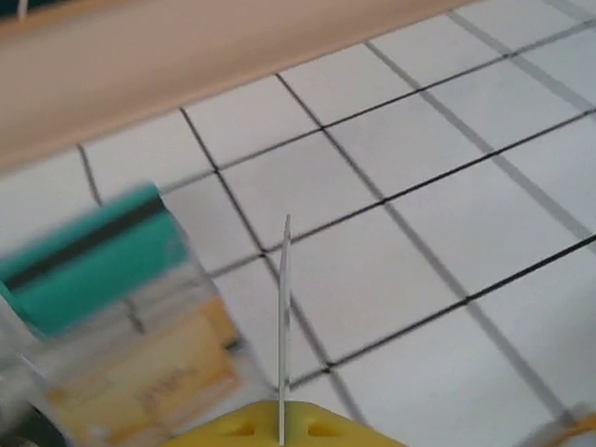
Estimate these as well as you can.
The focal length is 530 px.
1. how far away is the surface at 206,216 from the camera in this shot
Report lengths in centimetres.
41.1
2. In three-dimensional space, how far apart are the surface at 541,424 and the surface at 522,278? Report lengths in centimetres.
9.7
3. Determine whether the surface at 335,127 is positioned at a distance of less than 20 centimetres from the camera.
no
